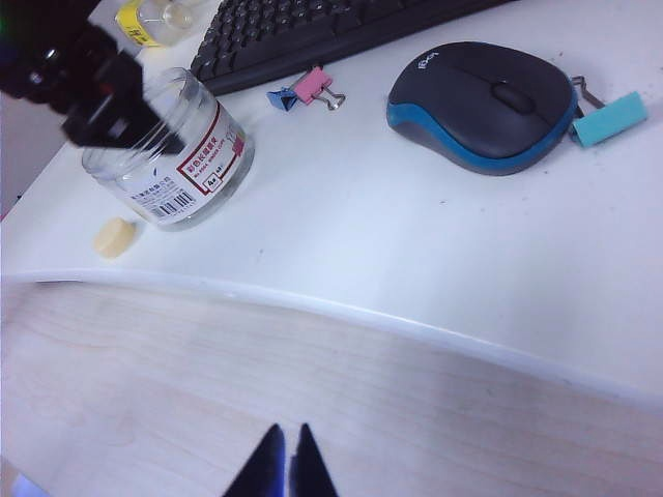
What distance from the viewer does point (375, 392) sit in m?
0.25

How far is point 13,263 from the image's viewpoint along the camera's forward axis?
0.47m

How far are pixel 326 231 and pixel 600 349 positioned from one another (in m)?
0.14

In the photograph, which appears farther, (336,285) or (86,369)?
(86,369)

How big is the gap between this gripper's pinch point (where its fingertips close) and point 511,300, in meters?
0.11

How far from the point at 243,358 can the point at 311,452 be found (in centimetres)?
24.3

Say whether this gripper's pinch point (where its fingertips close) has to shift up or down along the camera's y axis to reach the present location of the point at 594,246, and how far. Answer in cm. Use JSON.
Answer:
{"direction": "up", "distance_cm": 3.7}

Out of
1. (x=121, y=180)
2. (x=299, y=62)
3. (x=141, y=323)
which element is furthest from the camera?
(x=141, y=323)

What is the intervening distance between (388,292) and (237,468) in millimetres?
146

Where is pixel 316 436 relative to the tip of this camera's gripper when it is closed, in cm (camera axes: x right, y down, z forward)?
(-0.2, 6.6, 16.0)

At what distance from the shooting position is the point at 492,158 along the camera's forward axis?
0.675 feet

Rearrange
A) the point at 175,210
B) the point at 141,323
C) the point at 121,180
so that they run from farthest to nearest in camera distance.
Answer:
the point at 141,323 > the point at 175,210 > the point at 121,180

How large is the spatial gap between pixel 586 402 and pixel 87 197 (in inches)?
18.41

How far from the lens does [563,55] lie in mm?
241

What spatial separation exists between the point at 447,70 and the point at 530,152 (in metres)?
0.06

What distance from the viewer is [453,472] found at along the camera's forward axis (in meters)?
0.21

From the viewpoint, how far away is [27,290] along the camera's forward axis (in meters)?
0.56

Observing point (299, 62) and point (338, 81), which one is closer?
point (338, 81)

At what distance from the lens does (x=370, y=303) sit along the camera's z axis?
214 mm

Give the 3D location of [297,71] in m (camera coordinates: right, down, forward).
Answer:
(-0.032, -0.143, 0.385)

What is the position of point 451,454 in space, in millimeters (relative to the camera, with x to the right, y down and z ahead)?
(51, 94, 214)

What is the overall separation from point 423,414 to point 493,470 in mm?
41

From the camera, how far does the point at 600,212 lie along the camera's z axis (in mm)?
181

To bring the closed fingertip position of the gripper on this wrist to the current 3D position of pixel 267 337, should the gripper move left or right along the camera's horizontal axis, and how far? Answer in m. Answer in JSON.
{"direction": "left", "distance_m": 0.038}

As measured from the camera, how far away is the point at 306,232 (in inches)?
10.52

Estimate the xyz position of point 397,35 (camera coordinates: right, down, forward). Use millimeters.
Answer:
(42, -147, 329)

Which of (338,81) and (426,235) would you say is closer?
(426,235)
